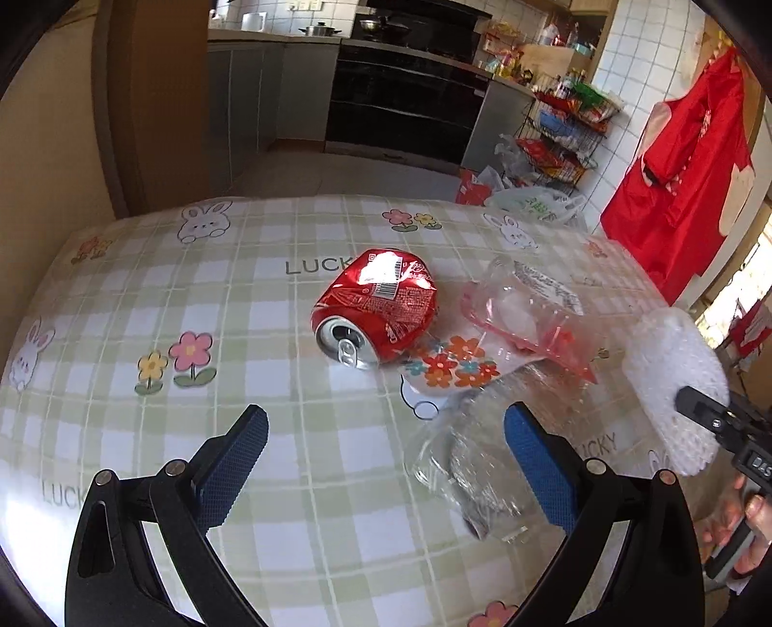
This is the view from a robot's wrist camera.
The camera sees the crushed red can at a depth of twenty-one centimetres.
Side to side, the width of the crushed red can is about eleven centimetres.
